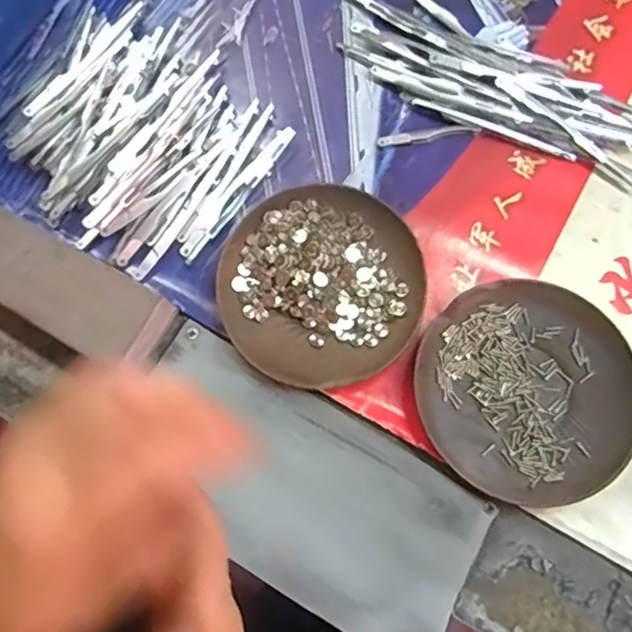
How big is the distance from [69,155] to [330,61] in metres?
0.176

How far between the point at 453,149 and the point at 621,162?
101 mm

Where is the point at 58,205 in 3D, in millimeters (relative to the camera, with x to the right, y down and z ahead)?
(-155, -66, 350)

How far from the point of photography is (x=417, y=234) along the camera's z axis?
1.149 feet

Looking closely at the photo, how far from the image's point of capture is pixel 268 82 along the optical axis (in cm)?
37.9

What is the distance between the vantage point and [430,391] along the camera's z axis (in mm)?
320

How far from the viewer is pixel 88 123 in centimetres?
35.5

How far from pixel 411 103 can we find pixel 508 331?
155 mm

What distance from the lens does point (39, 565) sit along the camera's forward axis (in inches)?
7.93

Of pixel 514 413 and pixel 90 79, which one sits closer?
pixel 514 413

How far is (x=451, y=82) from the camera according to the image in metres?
0.360

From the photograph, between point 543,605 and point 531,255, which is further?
point 531,255

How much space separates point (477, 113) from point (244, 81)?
150 millimetres

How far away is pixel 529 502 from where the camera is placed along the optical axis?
0.305 meters

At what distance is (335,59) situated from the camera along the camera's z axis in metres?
0.379

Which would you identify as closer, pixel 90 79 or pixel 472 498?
pixel 472 498

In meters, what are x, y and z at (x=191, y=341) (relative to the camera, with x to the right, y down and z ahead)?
(-0.070, 0.014, 0.335)

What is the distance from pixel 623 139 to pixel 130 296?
0.303 meters

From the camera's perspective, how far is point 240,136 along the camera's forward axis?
36.2 centimetres

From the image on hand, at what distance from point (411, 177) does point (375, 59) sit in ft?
0.276

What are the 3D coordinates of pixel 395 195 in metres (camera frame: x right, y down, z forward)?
(0.048, -0.073, 0.356)
